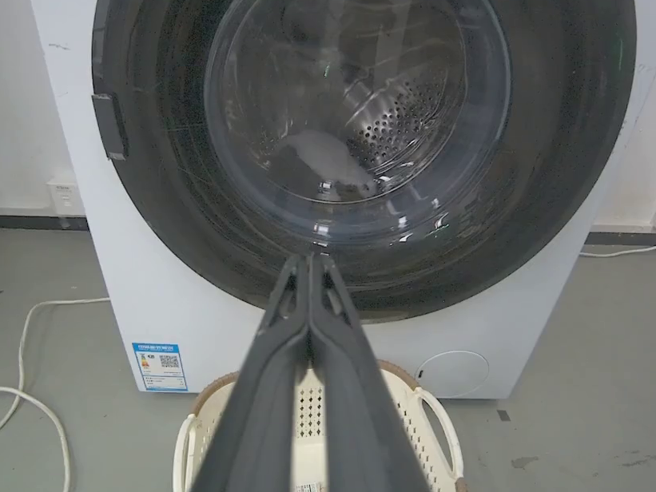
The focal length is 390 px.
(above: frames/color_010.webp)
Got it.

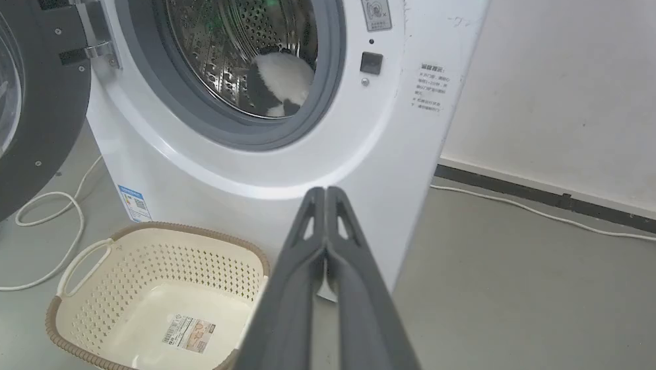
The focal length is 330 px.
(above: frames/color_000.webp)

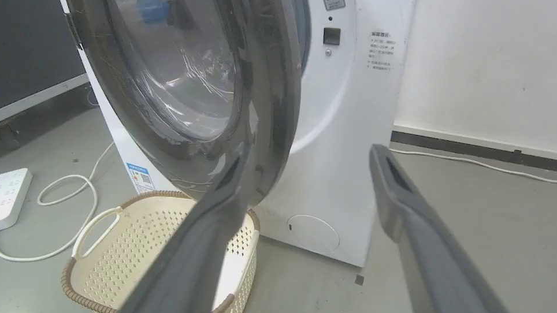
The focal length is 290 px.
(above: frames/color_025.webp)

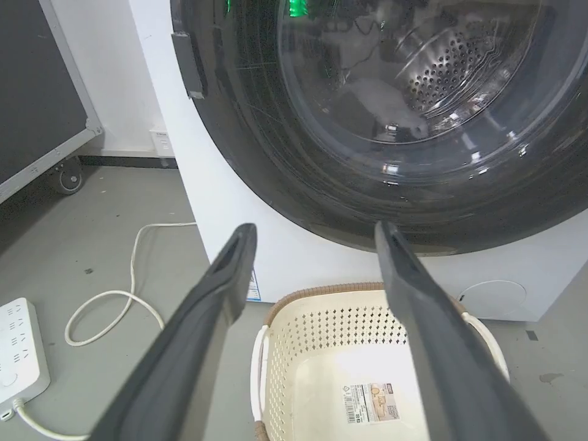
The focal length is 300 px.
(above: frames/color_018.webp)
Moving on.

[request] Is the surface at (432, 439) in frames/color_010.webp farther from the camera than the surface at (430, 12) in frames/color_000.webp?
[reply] Yes
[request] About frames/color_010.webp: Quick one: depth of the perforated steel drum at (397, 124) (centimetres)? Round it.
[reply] 44 cm
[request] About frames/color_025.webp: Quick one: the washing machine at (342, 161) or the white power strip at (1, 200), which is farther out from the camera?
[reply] The white power strip
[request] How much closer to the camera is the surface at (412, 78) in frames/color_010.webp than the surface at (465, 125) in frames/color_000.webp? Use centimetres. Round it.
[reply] 45 cm
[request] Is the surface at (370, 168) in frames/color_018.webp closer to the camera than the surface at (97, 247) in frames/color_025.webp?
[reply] Yes
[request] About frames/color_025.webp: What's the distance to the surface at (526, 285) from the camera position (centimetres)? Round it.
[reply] 54 cm
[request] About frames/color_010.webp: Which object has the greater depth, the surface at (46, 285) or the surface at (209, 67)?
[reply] The surface at (46, 285)
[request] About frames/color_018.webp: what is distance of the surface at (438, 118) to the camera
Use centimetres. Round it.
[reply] 35 cm
